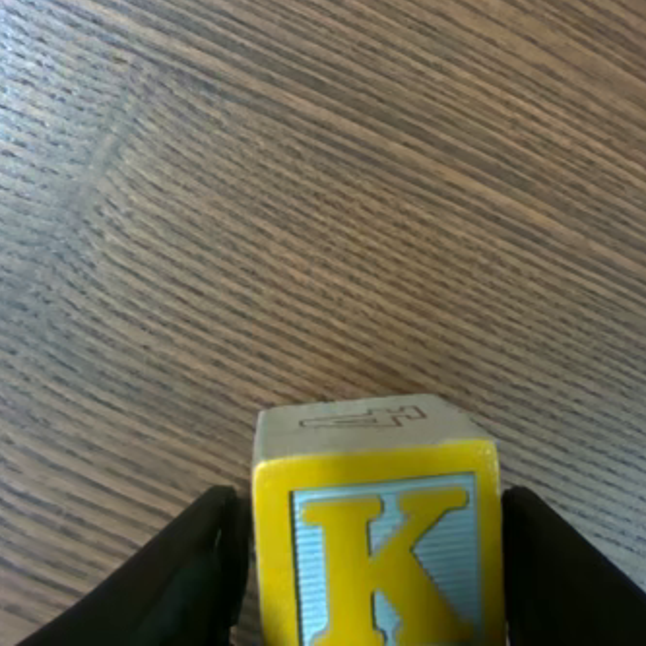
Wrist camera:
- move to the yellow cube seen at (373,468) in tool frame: 1 mm to the right; 25 mm up; 17 mm back
